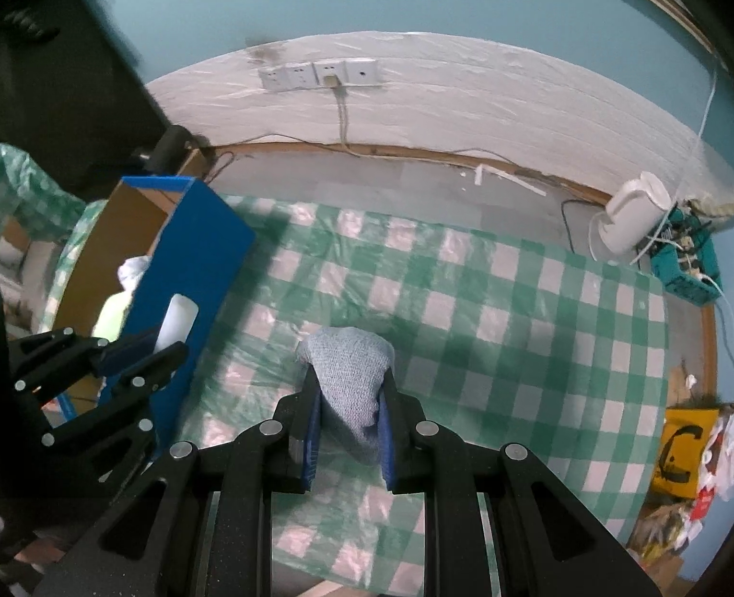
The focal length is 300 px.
depth reading for the grey-blue knitted cloth located at [350, 372]: 10.2 cm
camera-to-box located at [184, 256] distance: 23.1 cm
the point at [122, 137] z distance from camera: 62.9 cm
the point at [244, 87] camera depth: 66.1 cm
the point at [192, 108] compared to the point at [324, 308], nearer: the point at [324, 308]
